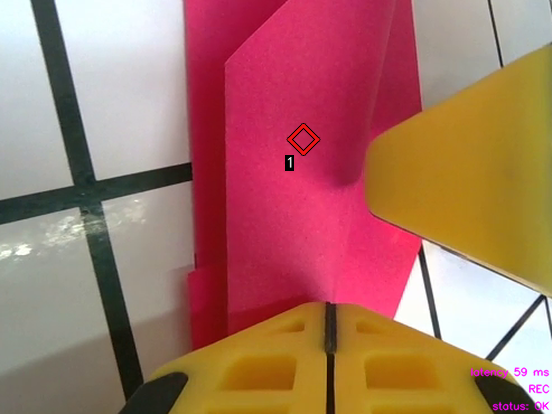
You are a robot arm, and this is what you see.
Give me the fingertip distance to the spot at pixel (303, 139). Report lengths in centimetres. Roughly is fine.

4 cm

